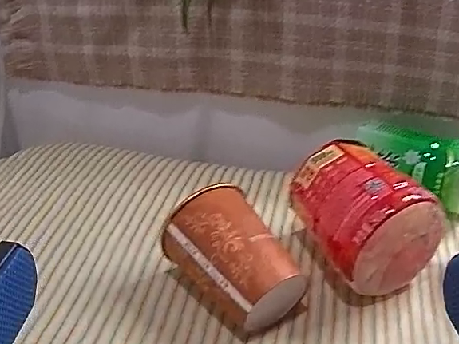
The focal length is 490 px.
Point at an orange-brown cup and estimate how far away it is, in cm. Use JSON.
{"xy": [218, 241], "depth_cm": 30.2}
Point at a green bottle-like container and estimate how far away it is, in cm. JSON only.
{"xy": [444, 165], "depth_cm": 40.3}
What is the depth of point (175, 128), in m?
0.512
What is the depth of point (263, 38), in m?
0.455
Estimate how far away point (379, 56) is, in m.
0.450
